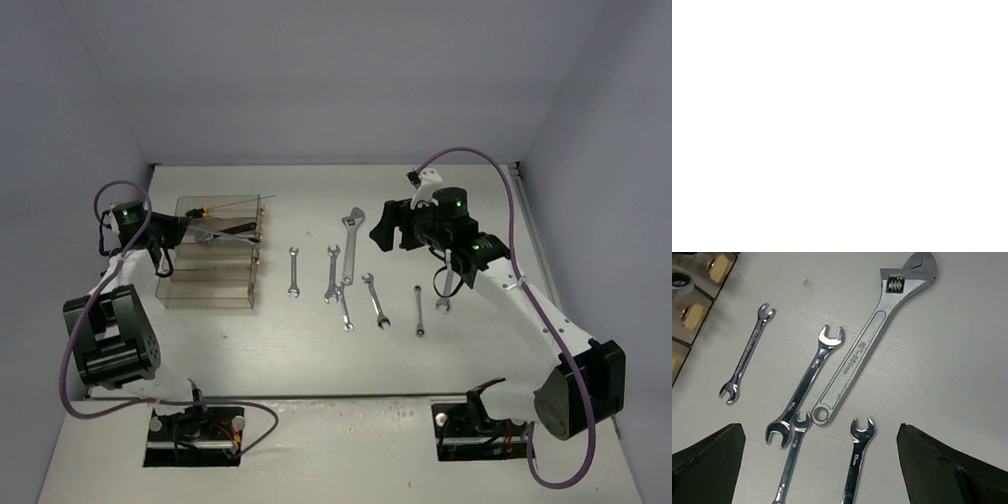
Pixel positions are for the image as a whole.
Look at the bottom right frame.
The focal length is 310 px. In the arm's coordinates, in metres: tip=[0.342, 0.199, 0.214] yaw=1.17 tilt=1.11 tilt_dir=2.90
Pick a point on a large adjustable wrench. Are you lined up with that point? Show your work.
Large adjustable wrench: pixel (858, 354)
Going straight down, the gripper lands at: (878, 447)
Gap right in the image ~ -0.017 m
Gap up in the image ~ 0.110 m
Image right, in the arm's axes = (cos(yaw), sin(yaw)) = (cos(1.17), sin(1.17)) = (0.390, 0.921)
Image up, in the arm's axes = (-sin(yaw), cos(yaw)) = (-0.921, 0.390)
Move = gap right * image right + gap up * image up = -0.017 * (0.390, 0.921) + 0.110 * (-0.921, 0.390) = (-0.108, 0.027) m
New position = tip + move = (0.342, 0.199) + (-0.108, 0.027) = (0.234, 0.226) m
Distance to move = sqrt((-0.108)**2 + 0.027**2) = 0.111 m
Lined up (within 0.02 m)? 0.111 >= 0.02, so no
